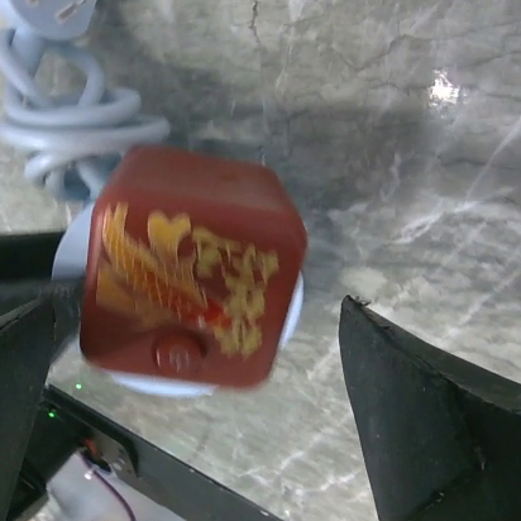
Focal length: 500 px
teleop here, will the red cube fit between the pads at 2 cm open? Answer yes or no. no
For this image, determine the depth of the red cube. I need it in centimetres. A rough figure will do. 13
